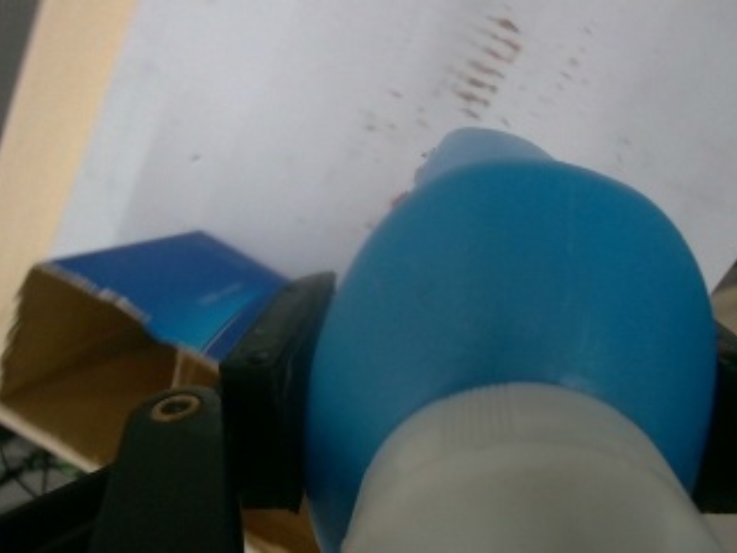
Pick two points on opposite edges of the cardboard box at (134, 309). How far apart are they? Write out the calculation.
Physical span ≈ 17.2 cm
Edges: (47, 432), (189, 233)
Span in the image = sqrt((189 - 47)^2 + (432 - 233)^2) = 244 px
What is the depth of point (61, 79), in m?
0.411
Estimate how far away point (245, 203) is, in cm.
42.4
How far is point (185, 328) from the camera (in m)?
0.279
